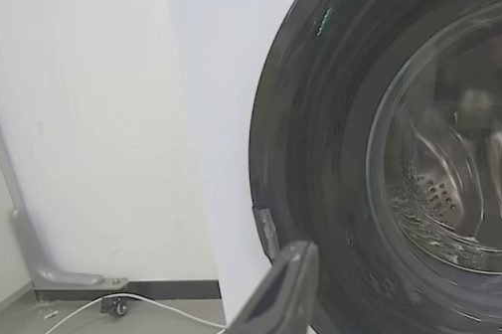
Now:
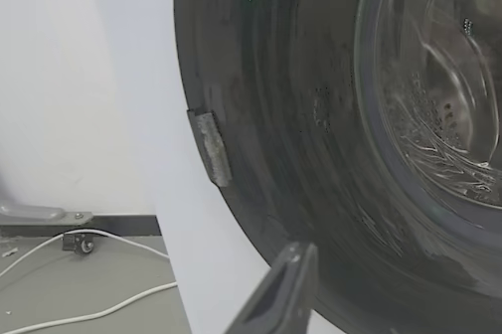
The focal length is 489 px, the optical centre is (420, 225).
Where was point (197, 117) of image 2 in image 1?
[259, 210]
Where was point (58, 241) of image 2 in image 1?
[97, 304]
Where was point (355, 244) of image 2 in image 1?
[365, 297]
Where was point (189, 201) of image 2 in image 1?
[243, 267]
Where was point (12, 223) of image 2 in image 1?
[55, 288]
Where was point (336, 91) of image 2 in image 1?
[353, 189]
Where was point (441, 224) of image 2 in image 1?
[431, 282]
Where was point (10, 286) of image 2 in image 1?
out of view
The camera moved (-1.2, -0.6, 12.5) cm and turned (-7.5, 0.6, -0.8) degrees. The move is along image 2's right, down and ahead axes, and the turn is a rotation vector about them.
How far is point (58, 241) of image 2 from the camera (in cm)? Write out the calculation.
Same point in image 1: (97, 304)
Lens distortion: too large to triangulate
Estimated depth ≈ 103.9 cm
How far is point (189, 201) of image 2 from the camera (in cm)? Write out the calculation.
Same point in image 1: (243, 267)
Lens distortion: small
With the camera's turn undone = (243, 267) rotated by (7.5, -0.6, 0.8) degrees = (237, 200)
Disparity in x = 237 − 189 = 48 px
Pixels from centre = 237 − 420 = -183 px
Depth = (focal length × move right − pixels from centre × move ahead) ÷ disparity = (489 × (-1.2) − (-183) × 12.5) ÷ 48 = (-586.8 − (-2287.5)) ÷ 48 = 1700.7 ÷ 48 = 35.4 cm
